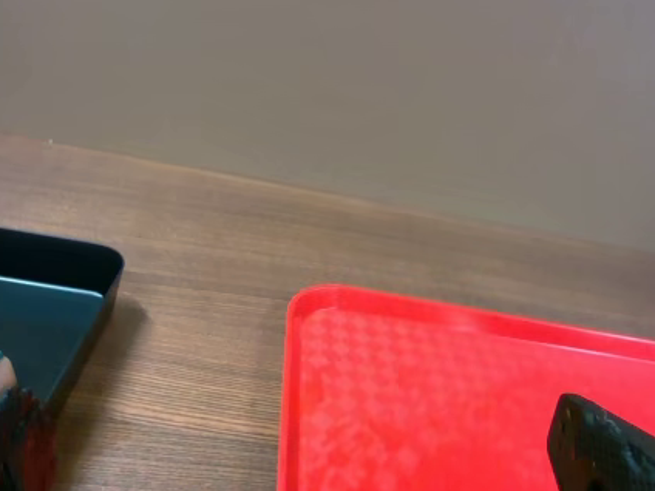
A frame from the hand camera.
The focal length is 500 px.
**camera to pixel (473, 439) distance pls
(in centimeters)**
approximately 33.0 centimeters

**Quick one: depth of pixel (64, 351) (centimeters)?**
approximately 30.8 centimeters

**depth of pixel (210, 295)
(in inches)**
approximately 15.6 inches

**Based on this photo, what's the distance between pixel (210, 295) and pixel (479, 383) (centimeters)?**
approximately 21.6 centimeters

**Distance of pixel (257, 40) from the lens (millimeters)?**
approximately 529 millimeters

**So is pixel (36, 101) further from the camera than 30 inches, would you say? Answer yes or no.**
no

